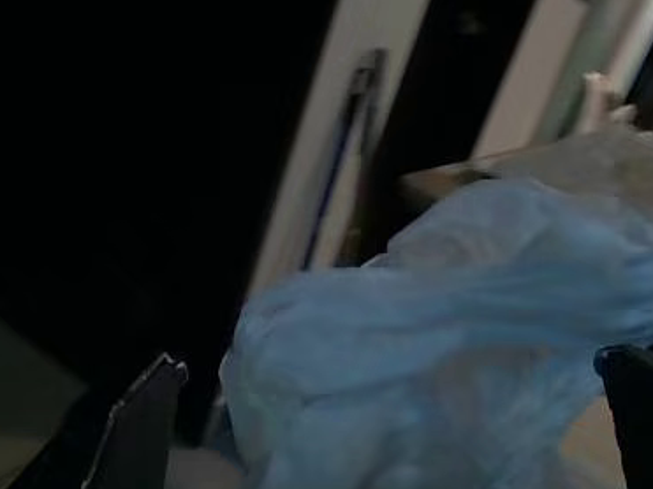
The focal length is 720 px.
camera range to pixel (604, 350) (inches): 4.6
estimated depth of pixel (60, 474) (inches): 3.0
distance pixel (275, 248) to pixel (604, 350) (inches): 38.2
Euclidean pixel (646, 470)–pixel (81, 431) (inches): 2.7
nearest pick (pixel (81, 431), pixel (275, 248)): pixel (81, 431)
